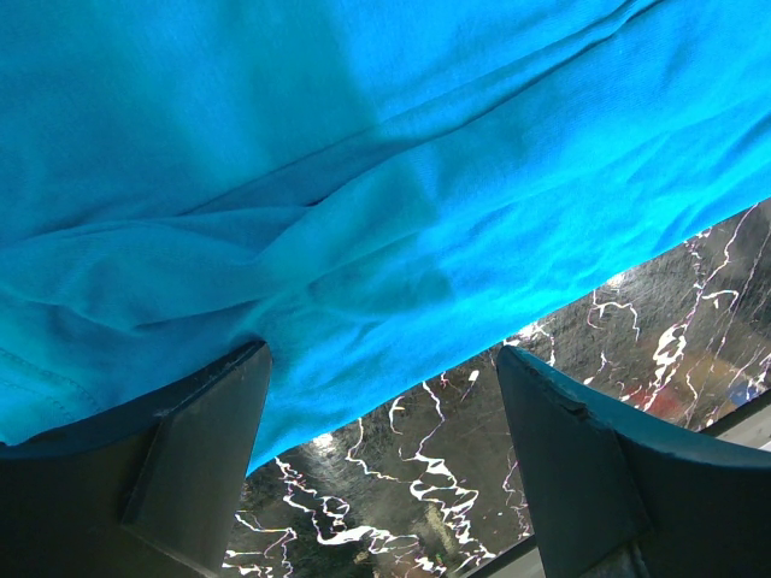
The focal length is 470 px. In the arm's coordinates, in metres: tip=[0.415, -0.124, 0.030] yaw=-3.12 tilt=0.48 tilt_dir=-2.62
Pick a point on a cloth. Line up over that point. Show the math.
Cloth: pixel (368, 187)
Where the gripper would land: (370, 336)
Offset right in the picture: about -0.003 m
Offset up in the picture: about 0.056 m
Picture right, in the arm's axes = (cos(yaw), sin(yaw)) = (cos(-3.12), sin(-3.12)) = (-1.000, -0.022)
Picture up, in the arm's axes = (-sin(yaw), cos(yaw)) = (0.022, -1.000)
Move = offset right * picture right + offset up * picture up = -0.003 * (-1.000, -0.022) + 0.056 * (0.022, -1.000) = (0.004, -0.056) m
Target = tip + move = (0.415, -0.124) + (0.004, -0.056) = (0.419, -0.180) m
Length of the move = sqrt(0.004^2 + (-0.056)^2) = 0.056 m
Lined up before moving (within 0.02 m)? 0.056 >= 0.02, so no
